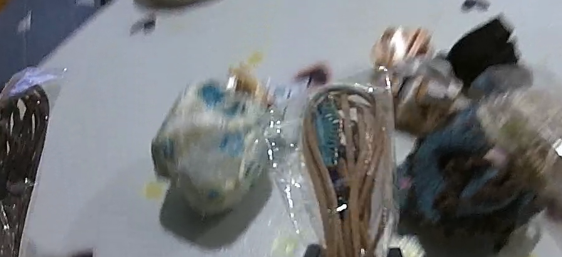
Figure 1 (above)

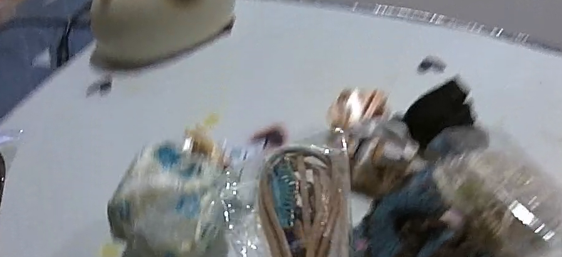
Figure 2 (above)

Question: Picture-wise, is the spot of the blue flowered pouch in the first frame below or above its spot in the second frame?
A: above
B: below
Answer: A

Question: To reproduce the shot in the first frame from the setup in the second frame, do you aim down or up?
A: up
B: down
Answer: B

